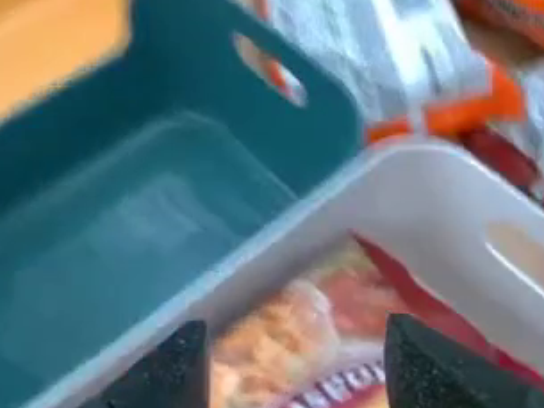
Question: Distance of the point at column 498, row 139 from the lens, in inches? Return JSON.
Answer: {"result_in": 11.8}

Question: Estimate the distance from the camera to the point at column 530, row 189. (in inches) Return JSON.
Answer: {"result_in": 11.2}

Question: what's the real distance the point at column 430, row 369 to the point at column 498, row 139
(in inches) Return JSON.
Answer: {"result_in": 9.5}

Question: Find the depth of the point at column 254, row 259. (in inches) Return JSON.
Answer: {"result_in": 7.6}

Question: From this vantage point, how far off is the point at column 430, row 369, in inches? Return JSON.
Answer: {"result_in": 3.3}

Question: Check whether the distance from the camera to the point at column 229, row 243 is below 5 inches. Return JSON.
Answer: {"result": false}

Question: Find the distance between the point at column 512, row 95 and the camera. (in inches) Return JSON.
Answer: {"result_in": 11.6}

